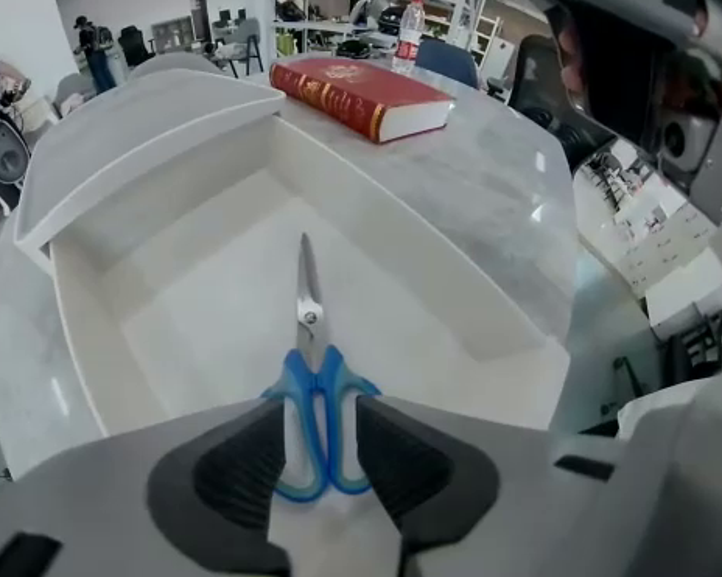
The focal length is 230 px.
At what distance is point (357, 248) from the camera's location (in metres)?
0.168

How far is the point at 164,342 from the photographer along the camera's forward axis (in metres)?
0.109

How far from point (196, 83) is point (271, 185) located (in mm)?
162

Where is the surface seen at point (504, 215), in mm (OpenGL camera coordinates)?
(165, 82, -249)

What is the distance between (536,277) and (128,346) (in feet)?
1.095

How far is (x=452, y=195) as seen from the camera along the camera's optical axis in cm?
24.5

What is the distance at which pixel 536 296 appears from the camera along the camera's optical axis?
198mm

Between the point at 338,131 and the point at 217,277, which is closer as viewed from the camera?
the point at 217,277

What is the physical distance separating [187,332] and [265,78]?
546 mm

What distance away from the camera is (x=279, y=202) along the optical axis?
0.555 ft

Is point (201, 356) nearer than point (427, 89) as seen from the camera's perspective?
Yes

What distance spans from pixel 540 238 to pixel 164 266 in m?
0.364

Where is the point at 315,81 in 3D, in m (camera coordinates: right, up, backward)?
(-0.055, 0.300, -0.270)

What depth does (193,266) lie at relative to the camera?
0.433ft

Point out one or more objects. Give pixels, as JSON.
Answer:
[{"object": "open white box", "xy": [447, 260]}, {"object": "blue-handled scissors", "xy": [310, 355]}]

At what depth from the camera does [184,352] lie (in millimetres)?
111

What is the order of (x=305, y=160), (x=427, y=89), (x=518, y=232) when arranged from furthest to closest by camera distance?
(x=427, y=89), (x=518, y=232), (x=305, y=160)

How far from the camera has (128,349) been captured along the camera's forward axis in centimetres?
10.1
